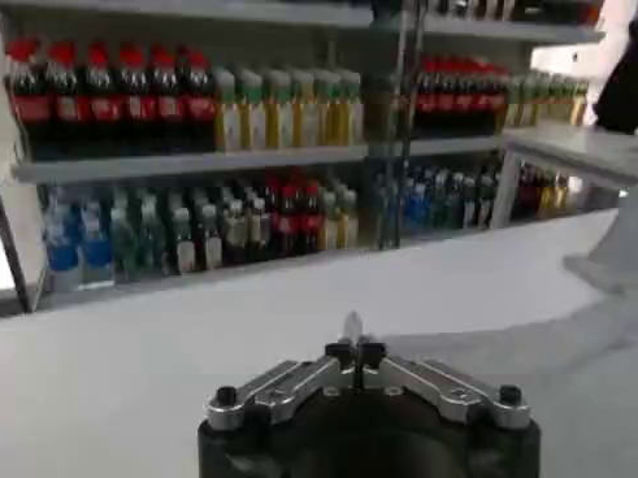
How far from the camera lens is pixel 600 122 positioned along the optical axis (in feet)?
4.842

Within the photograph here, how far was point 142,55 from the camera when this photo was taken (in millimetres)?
1065

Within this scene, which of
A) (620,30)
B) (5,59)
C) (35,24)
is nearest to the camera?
(5,59)

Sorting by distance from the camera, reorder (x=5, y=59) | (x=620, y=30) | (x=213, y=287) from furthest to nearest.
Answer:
1. (x=620, y=30)
2. (x=5, y=59)
3. (x=213, y=287)

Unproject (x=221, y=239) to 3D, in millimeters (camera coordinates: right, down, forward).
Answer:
(-275, 2, 1220)

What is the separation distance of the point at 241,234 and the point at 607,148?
1000 millimetres

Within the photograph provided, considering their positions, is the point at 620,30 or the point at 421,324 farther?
the point at 620,30

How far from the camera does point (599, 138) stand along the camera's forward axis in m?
1.184

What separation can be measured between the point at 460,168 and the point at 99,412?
1568mm

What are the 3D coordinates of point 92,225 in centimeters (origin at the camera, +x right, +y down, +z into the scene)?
(-55.7, -3.3, 106.5)

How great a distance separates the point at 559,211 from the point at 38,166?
1.795 metres

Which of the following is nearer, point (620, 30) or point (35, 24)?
point (35, 24)

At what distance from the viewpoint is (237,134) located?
1.125m

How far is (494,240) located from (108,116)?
88.5 cm

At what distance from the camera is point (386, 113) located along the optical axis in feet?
3.942

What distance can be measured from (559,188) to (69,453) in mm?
1905

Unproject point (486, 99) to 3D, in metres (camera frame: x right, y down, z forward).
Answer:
(0.559, -0.465, 1.417)

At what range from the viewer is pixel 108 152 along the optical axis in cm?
103.8

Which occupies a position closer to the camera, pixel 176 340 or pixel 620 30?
pixel 176 340

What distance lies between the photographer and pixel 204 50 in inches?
51.72

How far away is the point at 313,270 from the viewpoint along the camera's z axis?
438mm

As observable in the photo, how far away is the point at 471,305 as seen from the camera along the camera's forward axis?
0.388 m

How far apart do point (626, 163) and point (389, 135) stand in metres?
0.580
